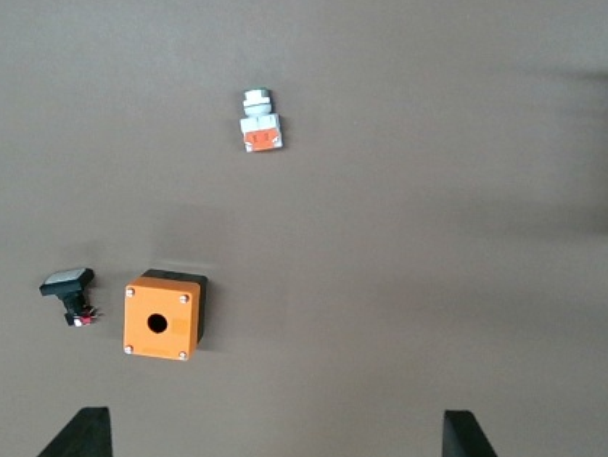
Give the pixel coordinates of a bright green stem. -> I can't spot any bright green stem.
Give the pixel coordinates of the orange box. -> [163, 314]
